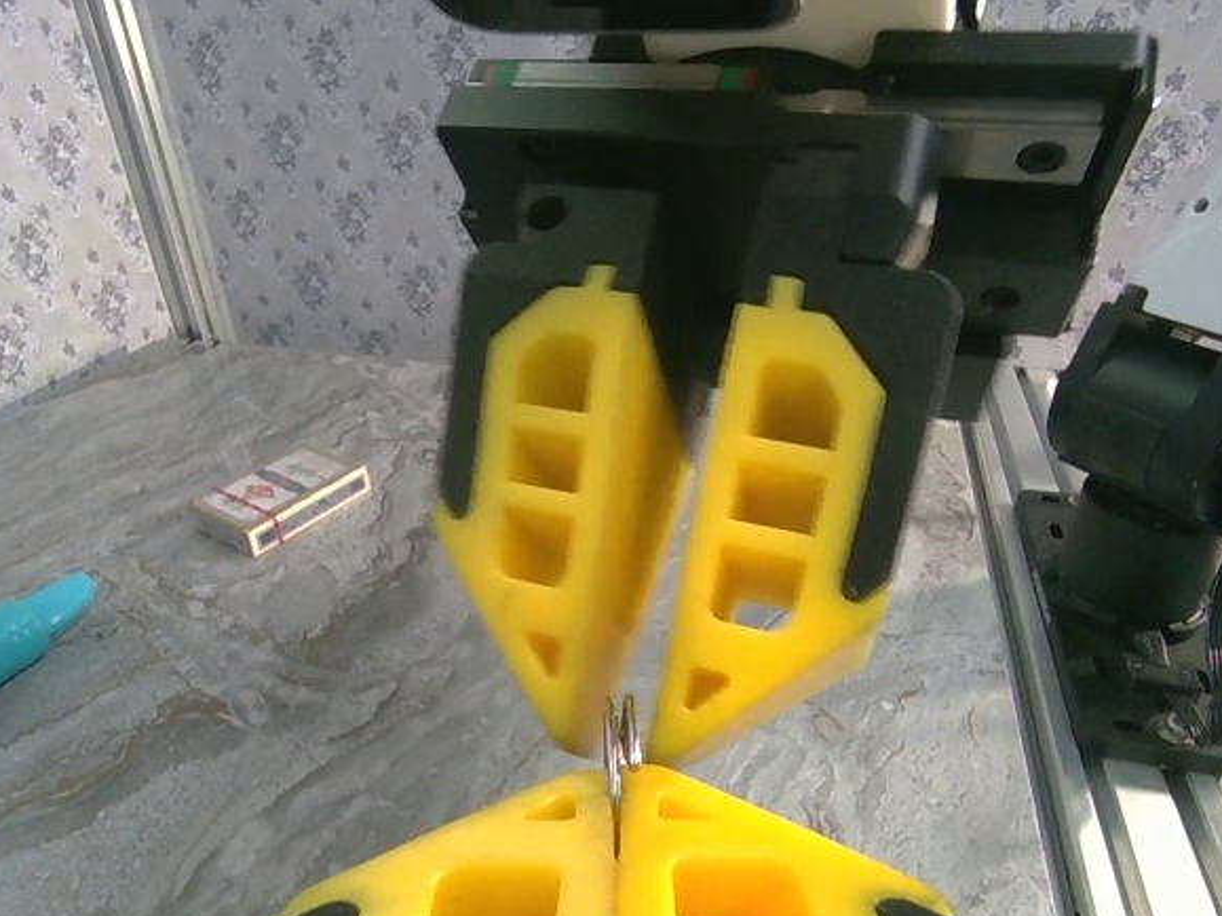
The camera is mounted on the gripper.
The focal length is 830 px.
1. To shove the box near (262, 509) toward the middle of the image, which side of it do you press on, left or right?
left
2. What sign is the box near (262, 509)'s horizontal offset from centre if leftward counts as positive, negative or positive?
positive
